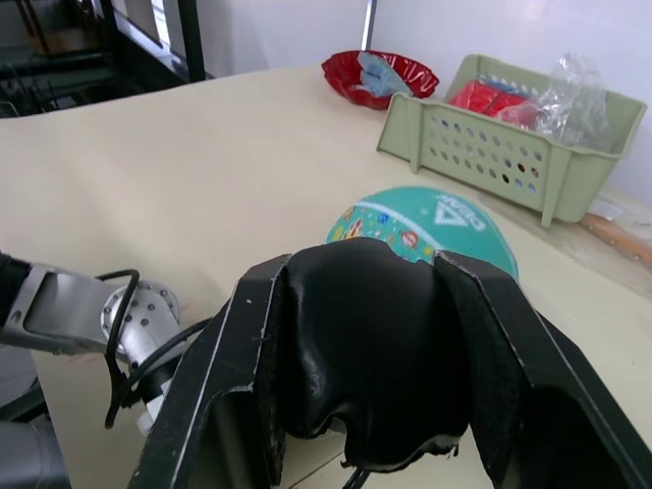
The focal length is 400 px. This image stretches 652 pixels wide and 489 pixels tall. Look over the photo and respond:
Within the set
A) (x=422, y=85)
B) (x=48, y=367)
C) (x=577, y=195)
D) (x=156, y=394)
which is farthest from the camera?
(x=422, y=85)

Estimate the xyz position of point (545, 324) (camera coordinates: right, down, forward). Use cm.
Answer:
(3.5, 1.3, 6.2)

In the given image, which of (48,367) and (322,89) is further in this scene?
(322,89)

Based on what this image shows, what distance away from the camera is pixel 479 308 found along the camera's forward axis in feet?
0.226

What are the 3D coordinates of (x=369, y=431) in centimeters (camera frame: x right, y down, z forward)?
(0.8, 3.2, 6.6)

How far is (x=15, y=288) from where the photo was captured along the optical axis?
272 millimetres

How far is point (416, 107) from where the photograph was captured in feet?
1.827

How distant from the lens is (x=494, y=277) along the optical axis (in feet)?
0.238

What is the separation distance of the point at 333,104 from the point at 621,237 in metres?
0.515

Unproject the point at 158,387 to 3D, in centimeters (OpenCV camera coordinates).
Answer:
(-11.3, 10.1, 27.1)

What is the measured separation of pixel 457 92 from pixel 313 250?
0.742 metres

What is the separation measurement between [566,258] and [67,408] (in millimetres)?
562

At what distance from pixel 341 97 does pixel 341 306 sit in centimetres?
76.9

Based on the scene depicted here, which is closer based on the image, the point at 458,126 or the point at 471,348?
the point at 471,348

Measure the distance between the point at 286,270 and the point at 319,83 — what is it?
0.813 m

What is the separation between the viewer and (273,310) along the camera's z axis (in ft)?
0.230

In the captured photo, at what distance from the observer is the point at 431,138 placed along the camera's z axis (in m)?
0.571

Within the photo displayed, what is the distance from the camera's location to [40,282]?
28.4 cm

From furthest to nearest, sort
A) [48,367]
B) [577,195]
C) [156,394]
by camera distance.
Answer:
[577,195] > [48,367] > [156,394]

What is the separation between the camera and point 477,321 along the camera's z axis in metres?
0.070

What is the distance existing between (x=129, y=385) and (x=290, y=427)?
24.6cm

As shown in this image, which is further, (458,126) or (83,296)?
(458,126)

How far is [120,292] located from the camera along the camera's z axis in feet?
1.006
